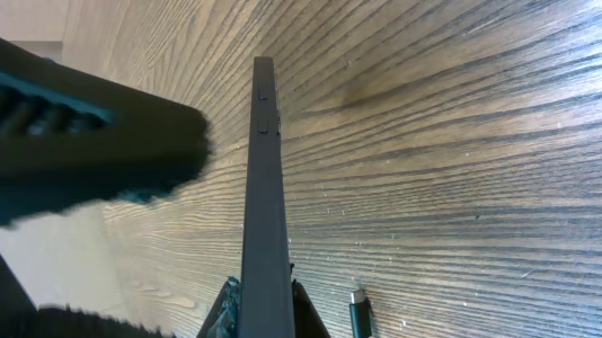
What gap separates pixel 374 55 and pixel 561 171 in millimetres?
96

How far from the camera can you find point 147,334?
0.420ft

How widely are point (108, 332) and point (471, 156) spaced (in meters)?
0.162

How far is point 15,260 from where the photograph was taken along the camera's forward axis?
0.732 metres

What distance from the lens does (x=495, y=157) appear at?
0.157 m

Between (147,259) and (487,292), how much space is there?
551mm

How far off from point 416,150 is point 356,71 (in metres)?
0.053

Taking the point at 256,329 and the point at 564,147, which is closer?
the point at 256,329

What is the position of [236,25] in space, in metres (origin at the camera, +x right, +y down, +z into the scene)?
(-0.049, -0.108, 0.270)

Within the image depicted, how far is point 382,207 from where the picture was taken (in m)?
0.206

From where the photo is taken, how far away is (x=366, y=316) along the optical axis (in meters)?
0.225

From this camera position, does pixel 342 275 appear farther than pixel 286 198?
No

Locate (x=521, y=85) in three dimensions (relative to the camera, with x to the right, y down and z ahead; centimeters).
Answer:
(8.4, -3.2, 14.5)

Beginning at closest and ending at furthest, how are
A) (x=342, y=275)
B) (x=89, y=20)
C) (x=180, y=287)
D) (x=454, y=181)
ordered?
(x=454, y=181) < (x=342, y=275) < (x=180, y=287) < (x=89, y=20)

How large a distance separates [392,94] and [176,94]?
26.0cm

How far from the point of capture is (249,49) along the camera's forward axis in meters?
0.264

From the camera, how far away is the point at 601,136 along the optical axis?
131mm

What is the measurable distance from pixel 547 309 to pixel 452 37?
11.8cm

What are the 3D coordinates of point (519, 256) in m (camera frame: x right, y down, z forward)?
(0.091, 0.036, 0.159)

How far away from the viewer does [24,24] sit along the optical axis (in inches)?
25.34

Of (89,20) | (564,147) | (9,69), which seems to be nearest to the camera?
(9,69)

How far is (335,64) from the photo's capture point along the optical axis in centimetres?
20.9

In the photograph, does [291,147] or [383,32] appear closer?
[383,32]
